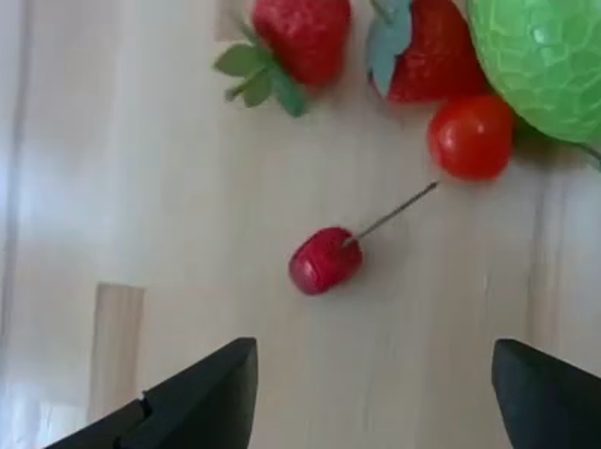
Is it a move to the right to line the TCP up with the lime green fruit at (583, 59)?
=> Yes
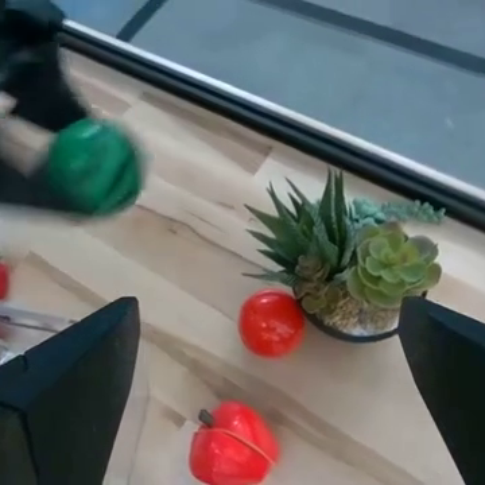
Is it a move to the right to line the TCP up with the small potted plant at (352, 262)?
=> Yes
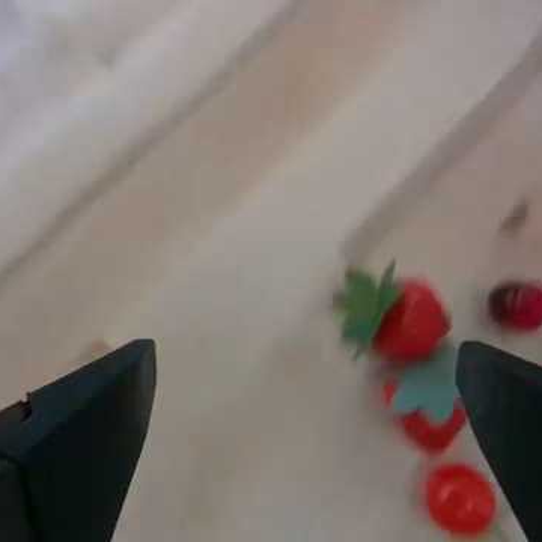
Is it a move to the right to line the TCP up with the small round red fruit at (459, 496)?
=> Yes
